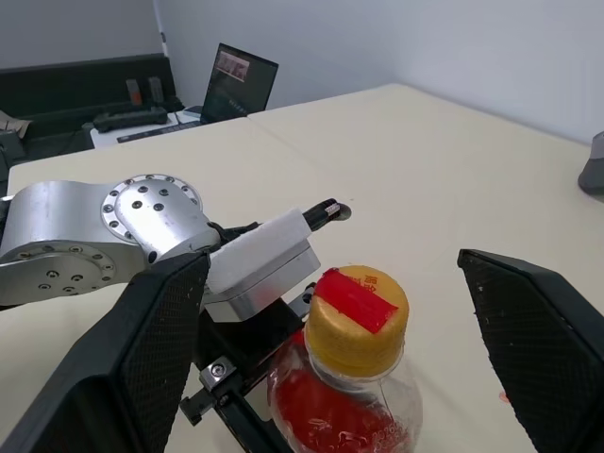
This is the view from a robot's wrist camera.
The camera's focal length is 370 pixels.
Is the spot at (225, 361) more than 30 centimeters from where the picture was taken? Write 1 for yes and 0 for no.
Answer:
0
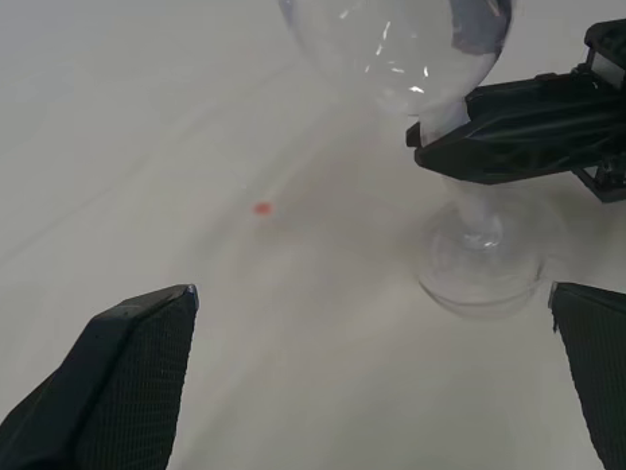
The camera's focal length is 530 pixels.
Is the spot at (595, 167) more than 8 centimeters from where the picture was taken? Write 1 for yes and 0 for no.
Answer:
1
